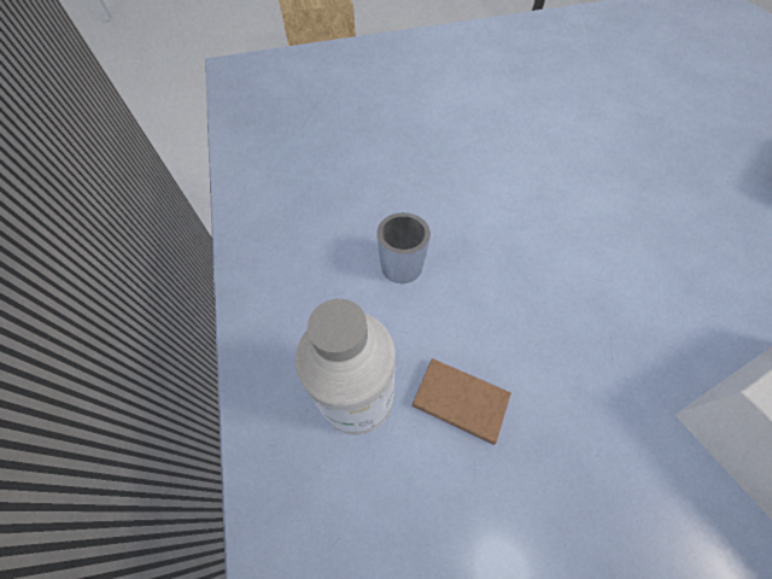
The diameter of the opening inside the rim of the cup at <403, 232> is 3.8 centimetres.
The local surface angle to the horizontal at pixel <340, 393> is 58°.
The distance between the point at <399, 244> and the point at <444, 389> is 14.7 centimetres.
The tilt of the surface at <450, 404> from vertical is 90°.
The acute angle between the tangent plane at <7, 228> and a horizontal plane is 90°.
